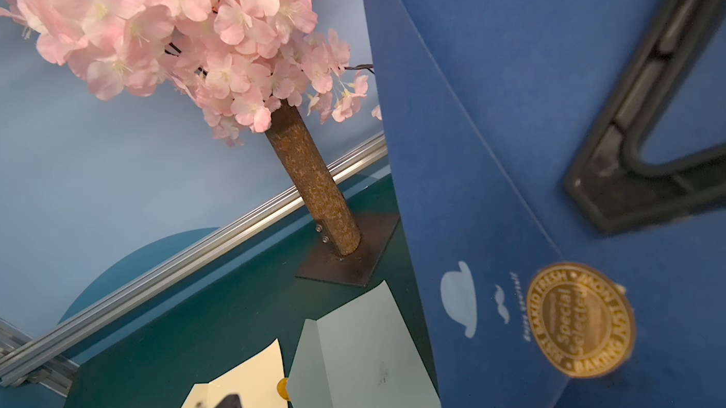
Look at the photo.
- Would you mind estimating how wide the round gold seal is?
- 0.8 inches
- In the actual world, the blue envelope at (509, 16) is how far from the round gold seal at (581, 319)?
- 2.8 inches
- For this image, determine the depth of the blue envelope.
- 3.5 inches
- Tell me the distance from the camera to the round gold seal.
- 2.9 inches
